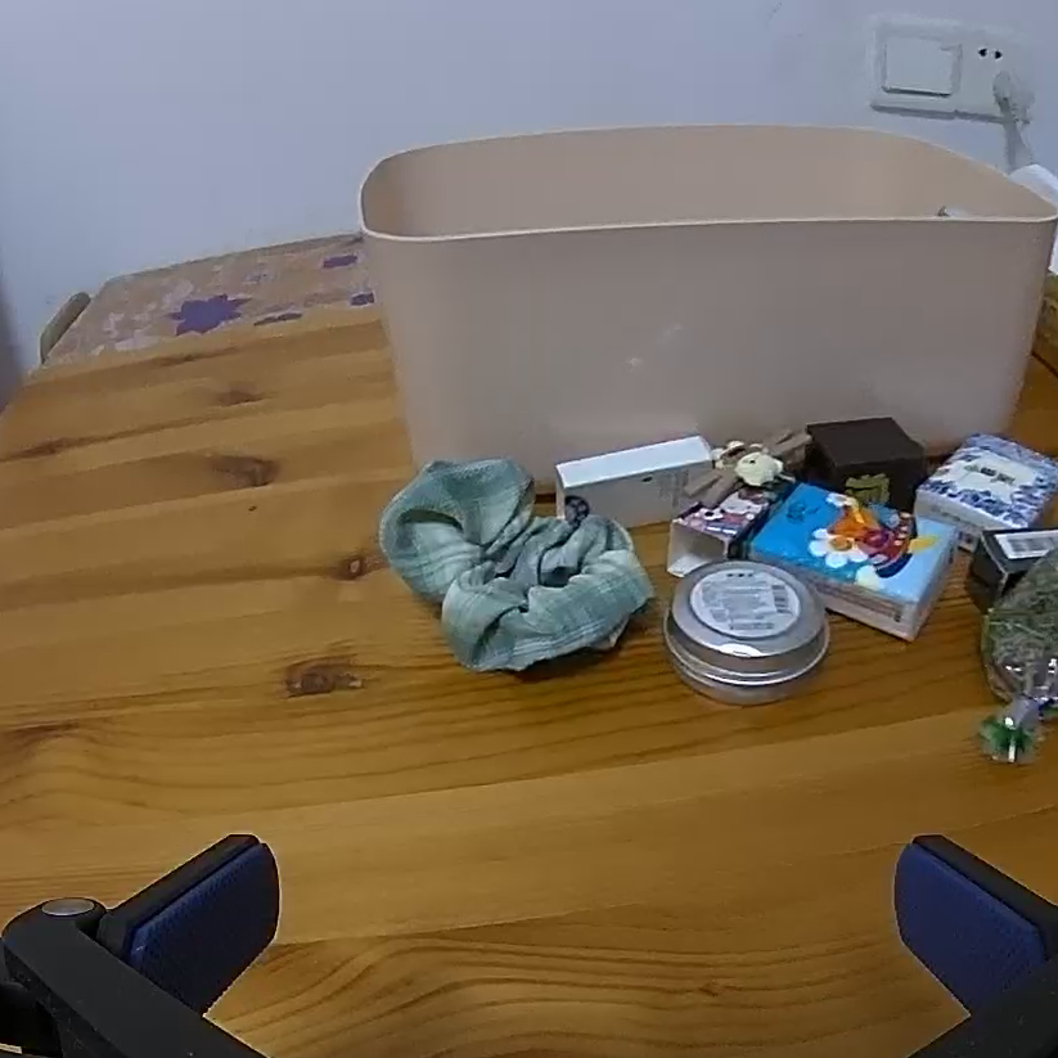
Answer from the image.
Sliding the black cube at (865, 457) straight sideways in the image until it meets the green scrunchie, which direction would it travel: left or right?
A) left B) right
A) left
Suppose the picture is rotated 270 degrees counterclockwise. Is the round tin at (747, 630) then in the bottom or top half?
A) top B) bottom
B) bottom
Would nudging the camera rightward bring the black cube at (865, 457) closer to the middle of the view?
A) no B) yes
B) yes
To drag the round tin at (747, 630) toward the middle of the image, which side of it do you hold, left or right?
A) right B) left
B) left
